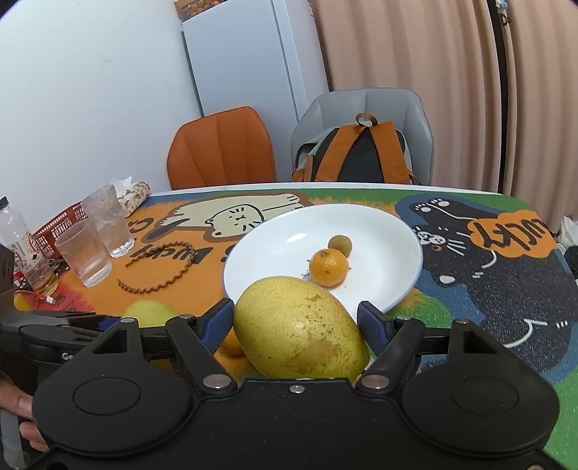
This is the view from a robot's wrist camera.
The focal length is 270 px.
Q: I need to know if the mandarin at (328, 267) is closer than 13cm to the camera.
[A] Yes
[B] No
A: [B] No
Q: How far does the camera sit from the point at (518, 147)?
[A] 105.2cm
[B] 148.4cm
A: [A] 105.2cm
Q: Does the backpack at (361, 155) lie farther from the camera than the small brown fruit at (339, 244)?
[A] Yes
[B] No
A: [A] Yes
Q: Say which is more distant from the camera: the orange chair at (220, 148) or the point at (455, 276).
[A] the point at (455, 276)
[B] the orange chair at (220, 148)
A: [B] the orange chair at (220, 148)
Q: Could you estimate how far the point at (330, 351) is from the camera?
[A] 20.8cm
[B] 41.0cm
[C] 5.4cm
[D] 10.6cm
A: [D] 10.6cm
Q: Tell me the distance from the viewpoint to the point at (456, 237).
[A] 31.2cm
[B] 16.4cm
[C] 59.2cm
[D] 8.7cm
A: [A] 31.2cm
